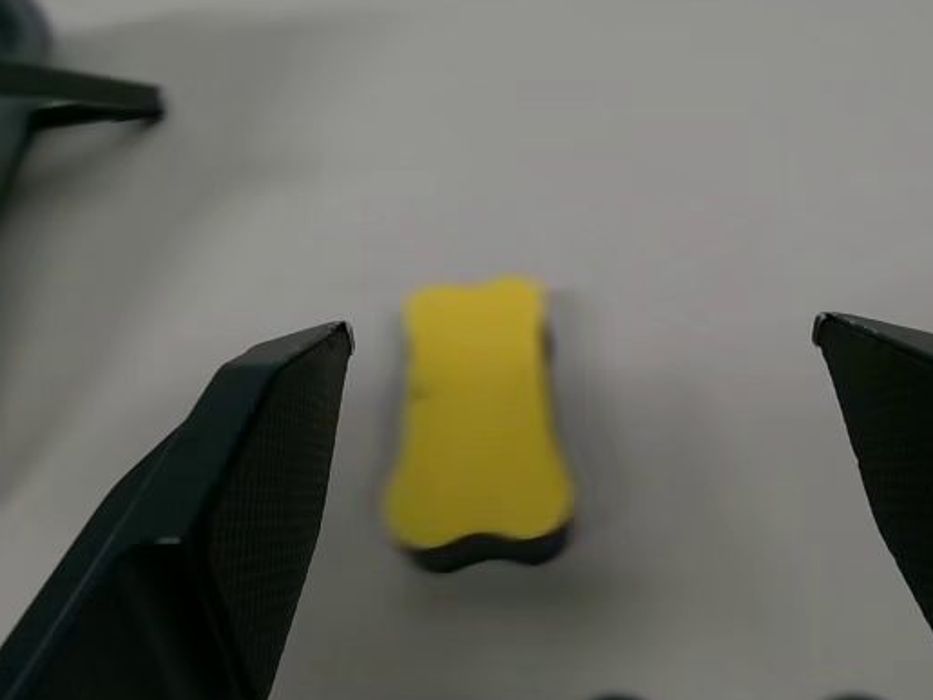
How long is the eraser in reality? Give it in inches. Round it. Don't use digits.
two inches
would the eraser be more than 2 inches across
nope
